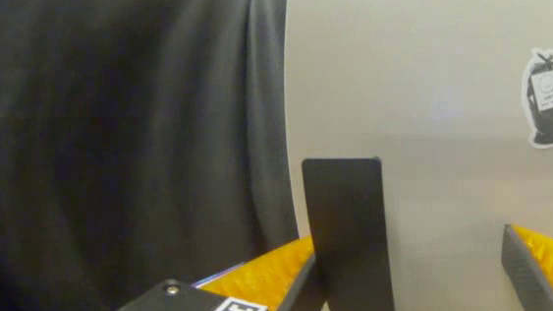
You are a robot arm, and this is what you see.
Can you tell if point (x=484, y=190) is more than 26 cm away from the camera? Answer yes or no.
No.
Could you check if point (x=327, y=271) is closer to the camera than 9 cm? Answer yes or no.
No.
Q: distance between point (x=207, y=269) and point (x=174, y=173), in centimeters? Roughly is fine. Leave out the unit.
29
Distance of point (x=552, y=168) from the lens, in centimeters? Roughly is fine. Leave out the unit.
11
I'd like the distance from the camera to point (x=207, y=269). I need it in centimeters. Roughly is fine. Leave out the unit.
81
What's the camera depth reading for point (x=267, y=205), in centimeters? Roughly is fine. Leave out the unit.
83
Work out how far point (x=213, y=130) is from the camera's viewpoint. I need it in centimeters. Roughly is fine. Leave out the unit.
84
